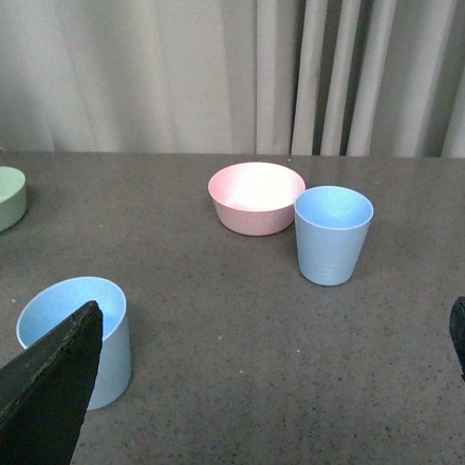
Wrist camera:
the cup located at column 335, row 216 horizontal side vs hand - Right
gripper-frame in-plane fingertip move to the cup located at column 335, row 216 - 9.4 cm right, 15.7 cm down
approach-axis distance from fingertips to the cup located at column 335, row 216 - 31.8 cm
